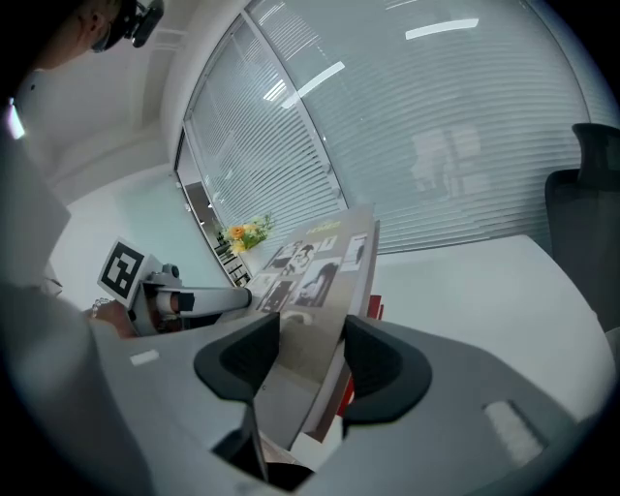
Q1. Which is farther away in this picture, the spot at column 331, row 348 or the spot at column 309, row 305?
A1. spot at column 309, row 305

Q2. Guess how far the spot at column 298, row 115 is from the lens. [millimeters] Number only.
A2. 457

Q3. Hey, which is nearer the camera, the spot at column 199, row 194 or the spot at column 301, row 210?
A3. spot at column 301, row 210

